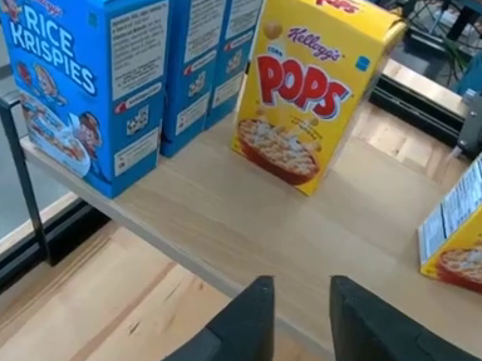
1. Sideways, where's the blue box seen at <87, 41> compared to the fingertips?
Left by 92 millimeters.
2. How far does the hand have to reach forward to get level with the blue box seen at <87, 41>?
100 millimeters.
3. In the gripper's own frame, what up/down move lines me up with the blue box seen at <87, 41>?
Up by 71 millimeters.
